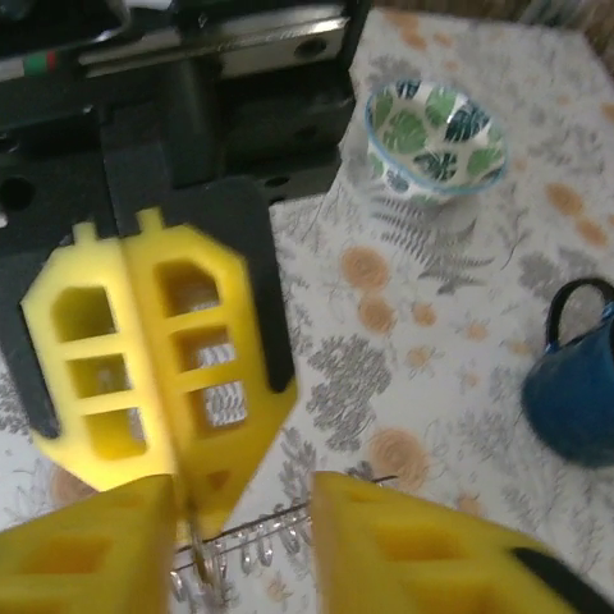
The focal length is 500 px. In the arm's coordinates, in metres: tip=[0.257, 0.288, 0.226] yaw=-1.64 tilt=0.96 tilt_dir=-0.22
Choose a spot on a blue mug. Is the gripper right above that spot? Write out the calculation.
Blue mug: at (592, 392)
Going straight down, the gripper lands at: (241, 498)
Offset right in the image: about 0.244 m
Offset up in the image: about 0.081 m
Image right, in the arm's axes = (cos(yaw), sin(yaw)) = (cos(-1.64), sin(-1.64)) = (-0.069, -0.998)
Image up, in the arm's axes = (-sin(yaw), cos(yaw)) = (0.998, -0.069)
Move = offset right * image right + offset up * image up = 0.244 * (-0.069, -0.998) + 0.081 * (0.998, -0.069) = (0.064, -0.249) m
Goal = tip + move = (0.257, 0.288) + (0.064, -0.249) = (0.321, 0.039) m
Length of the move = sqrt(0.064^2 + (-0.249)^2) = 0.257 m
Lined up (within 0.02 m)? 0.257 >= 0.02, so no
